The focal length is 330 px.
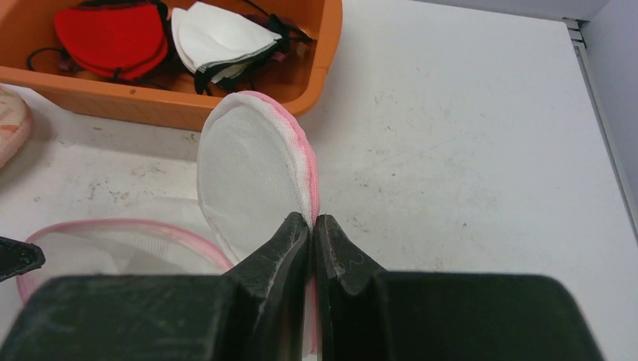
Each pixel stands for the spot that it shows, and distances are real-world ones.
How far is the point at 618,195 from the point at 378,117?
336 millimetres

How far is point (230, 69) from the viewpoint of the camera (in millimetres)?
390

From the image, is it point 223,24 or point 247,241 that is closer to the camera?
point 247,241

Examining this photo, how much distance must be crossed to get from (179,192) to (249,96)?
26.7cm

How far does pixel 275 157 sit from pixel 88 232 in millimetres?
322

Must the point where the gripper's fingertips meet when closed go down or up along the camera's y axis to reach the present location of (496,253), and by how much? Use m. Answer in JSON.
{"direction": "down", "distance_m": 0.069}

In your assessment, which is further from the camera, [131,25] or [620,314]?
[131,25]

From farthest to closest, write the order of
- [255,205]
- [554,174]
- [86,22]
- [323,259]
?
1. [554,174]
2. [86,22]
3. [255,205]
4. [323,259]

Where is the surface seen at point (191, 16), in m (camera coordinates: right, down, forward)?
(-0.164, -0.214, 0.426)

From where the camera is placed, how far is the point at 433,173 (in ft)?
1.41

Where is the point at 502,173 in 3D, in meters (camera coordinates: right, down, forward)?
(0.251, -0.009, 0.436)

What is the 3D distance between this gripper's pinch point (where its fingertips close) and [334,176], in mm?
273

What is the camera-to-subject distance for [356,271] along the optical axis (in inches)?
3.21

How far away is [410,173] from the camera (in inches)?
16.84

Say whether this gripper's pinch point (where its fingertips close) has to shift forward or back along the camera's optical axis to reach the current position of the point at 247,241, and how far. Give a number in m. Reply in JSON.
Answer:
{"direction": "forward", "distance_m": 0.068}

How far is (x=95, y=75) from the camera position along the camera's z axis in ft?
1.31

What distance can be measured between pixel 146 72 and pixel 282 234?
373mm

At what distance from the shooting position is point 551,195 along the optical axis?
1.397 feet

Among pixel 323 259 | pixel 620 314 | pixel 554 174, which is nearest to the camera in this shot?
pixel 323 259

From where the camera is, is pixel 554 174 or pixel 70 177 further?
pixel 554 174

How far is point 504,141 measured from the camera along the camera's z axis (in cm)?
46.0

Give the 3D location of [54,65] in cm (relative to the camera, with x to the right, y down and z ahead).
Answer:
(-32.2, -14.1, 39.6)

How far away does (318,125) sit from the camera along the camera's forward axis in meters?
0.45

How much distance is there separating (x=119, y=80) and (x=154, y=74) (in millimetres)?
51

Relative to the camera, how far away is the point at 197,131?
43.6 cm

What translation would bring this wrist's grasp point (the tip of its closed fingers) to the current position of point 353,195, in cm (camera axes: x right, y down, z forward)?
(5.0, 0.2, 26.0)

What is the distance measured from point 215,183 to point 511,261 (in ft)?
1.16
